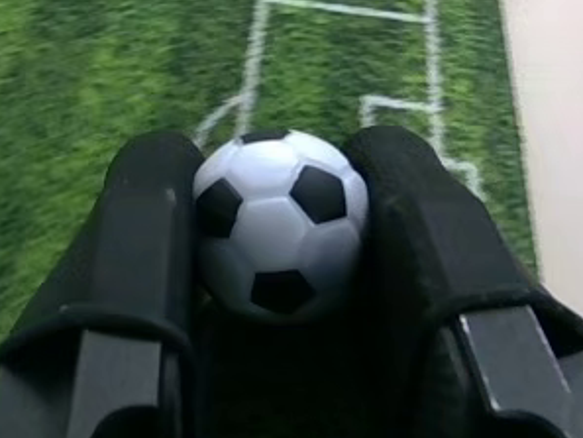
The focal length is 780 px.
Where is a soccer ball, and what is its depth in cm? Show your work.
Position in the image: (275, 219)
Edge pixels: (277, 137), (290, 321)
Apparent span = √((290 - 277)² + (321 - 137)²) = 184 px
Physical span ≈ 2.0 cm
Depth = focal length · physical span / apparent span = 780 · 2.0 / 184 = 8.5 cm
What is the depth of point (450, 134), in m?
0.123
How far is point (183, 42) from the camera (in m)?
0.136
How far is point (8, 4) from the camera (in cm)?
14.4
